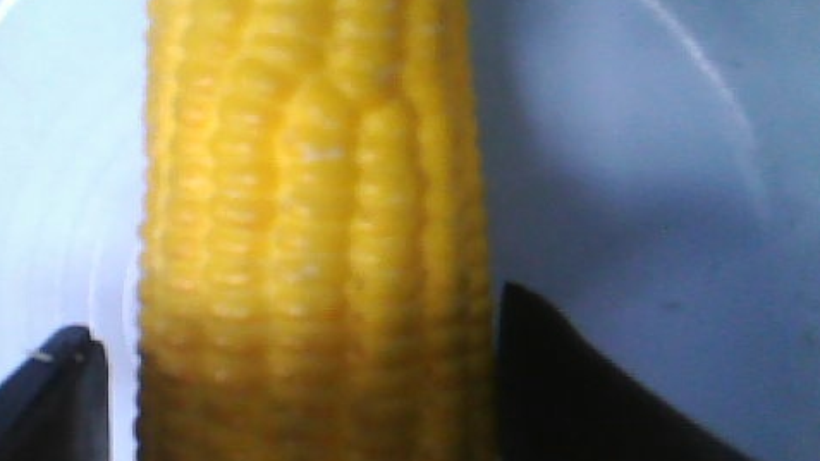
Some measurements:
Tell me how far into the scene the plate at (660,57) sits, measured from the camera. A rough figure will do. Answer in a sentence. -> The range from the camera to the plate is 121 millimeters.
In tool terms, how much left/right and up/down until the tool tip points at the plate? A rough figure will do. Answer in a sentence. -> Pointing the fingers straight at the plate calls for a shift of 49 millimeters right and 41 millimeters up.
